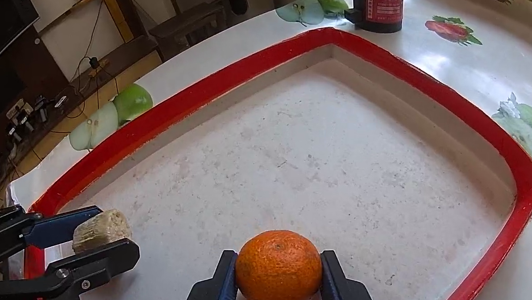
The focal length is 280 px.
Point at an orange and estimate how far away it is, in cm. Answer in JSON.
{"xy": [278, 270], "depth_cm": 10.1}
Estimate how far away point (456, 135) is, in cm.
15.3
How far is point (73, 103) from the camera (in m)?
1.248
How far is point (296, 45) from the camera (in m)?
0.206
